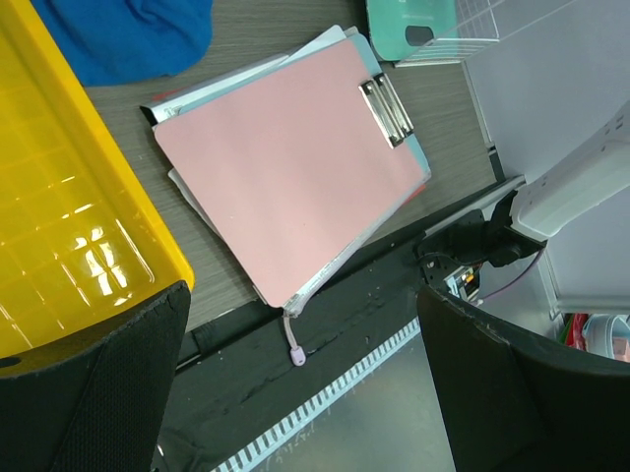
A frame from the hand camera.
(1) I'd like the distance from the camera to the pink clipboard located at (295, 167).
Solution: 45.0 cm
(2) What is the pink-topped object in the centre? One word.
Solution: Clipboard
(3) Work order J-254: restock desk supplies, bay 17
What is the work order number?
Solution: The work order number is J-254.
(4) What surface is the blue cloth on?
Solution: A grey wood-grain surface
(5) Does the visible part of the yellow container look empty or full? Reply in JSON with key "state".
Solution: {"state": "empty"}
(6) Please tell me the depth of point (159, 388) as seen from the camera.
Solution: 11.5 cm
